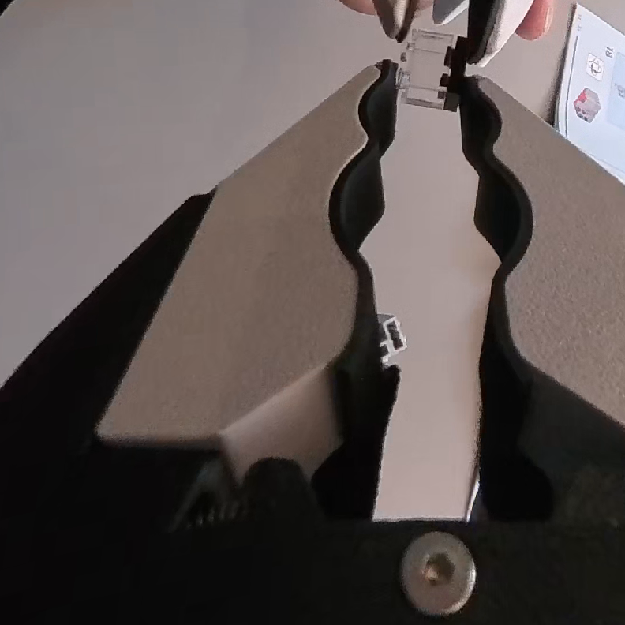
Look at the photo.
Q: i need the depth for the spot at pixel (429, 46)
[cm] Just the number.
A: 12.9
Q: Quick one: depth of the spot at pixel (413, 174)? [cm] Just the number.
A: 33.4
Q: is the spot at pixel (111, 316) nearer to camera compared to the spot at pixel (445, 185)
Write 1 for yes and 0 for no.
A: 1
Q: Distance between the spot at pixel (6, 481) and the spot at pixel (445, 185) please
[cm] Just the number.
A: 30.0
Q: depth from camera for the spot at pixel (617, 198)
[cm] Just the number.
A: 8.9
